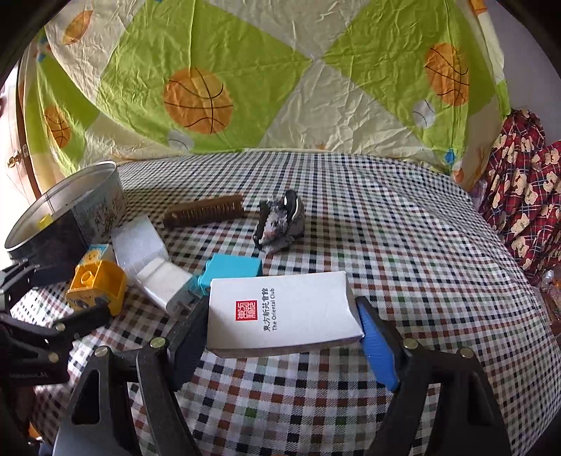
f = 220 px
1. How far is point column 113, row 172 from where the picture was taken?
Looks like 0.228 metres.
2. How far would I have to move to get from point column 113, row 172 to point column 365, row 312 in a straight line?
Around 0.343 metres.
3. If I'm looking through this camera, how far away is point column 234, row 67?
I'd estimate 0.306 metres.
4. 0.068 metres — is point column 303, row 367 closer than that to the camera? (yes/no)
No
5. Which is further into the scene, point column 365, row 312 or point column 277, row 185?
point column 277, row 185
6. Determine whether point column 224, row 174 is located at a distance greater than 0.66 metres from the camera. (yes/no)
No
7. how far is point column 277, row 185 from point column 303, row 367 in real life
Looks like 0.259 metres.
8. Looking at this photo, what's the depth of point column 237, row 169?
Point column 237, row 169 sits about 0.368 metres away.
